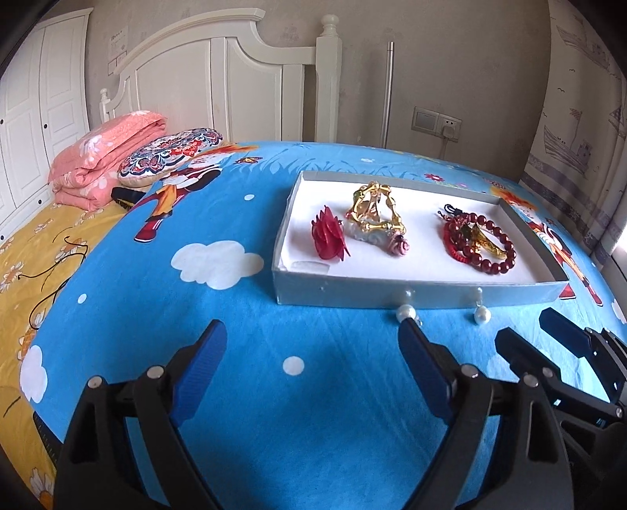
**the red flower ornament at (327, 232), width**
Around 24 millimeters

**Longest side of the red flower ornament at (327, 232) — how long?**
Around 38 millimeters

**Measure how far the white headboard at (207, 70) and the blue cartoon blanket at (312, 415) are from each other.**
Around 1127 millimeters

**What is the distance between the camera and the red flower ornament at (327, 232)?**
Around 178 millimeters

